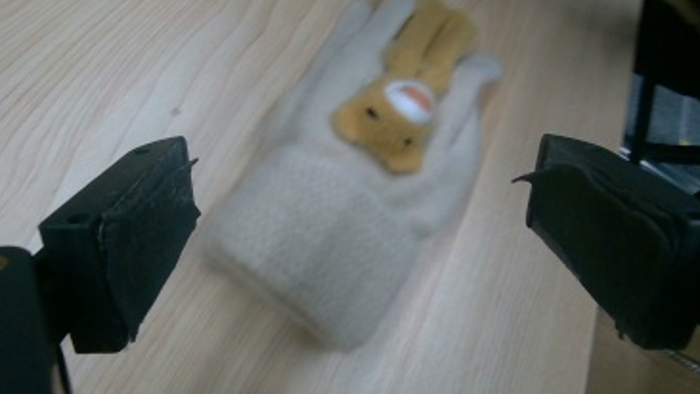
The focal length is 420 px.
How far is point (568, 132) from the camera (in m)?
0.261
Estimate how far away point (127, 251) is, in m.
0.070
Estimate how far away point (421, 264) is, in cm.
20.0
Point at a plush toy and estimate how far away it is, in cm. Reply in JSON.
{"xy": [385, 119], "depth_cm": 16.6}
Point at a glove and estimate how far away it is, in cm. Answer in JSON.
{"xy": [314, 232], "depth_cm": 15.7}
